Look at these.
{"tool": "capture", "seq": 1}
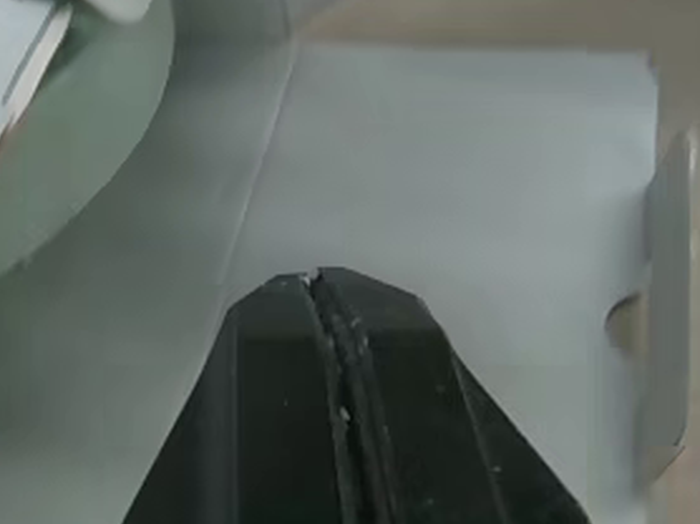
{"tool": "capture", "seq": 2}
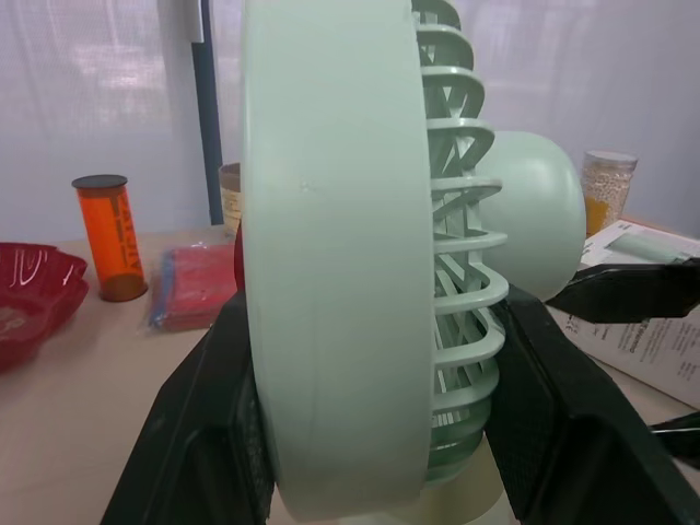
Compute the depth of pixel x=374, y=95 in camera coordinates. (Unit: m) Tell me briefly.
Pixel x=374, y=95 appears at a camera distance of 0.060m.
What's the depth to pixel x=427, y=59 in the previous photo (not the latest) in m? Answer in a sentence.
The range from the camera to pixel x=427, y=59 in the previous photo (not the latest) is 0.247m.
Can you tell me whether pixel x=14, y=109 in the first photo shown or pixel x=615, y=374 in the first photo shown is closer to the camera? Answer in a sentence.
Comparing pixel x=14, y=109 in the first photo shown and pixel x=615, y=374 in the first photo shown, the smaller distance from the camera belongs to pixel x=14, y=109 in the first photo shown.
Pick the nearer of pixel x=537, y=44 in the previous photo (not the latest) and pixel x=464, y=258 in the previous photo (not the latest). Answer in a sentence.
Between pixel x=537, y=44 in the previous photo (not the latest) and pixel x=464, y=258 in the previous photo (not the latest), the one that comes first in depth is pixel x=464, y=258 in the previous photo (not the latest).
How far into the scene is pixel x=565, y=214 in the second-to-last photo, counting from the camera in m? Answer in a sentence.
Relative to the camera, pixel x=565, y=214 in the second-to-last photo sits at a depth of 0.214m.
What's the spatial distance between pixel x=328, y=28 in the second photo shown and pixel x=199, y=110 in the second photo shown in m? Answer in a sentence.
The distance separating pixel x=328, y=28 in the second photo shown and pixel x=199, y=110 in the second photo shown is roughly 0.700m.
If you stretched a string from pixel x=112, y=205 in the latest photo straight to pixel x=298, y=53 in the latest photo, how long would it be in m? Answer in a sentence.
As the crow flies, pixel x=112, y=205 in the latest photo to pixel x=298, y=53 in the latest photo is 0.421m.
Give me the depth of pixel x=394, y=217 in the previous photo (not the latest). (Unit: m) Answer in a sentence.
Pixel x=394, y=217 in the previous photo (not the latest) has a depth from the camera of 0.217m.
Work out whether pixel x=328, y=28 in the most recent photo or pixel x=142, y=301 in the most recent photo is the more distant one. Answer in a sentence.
Between pixel x=328, y=28 in the most recent photo and pixel x=142, y=301 in the most recent photo, the object deeper in the scene is pixel x=142, y=301 in the most recent photo.
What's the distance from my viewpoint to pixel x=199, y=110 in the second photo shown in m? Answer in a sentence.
In camera coordinates, pixel x=199, y=110 in the second photo shown has a depth of 0.685m.
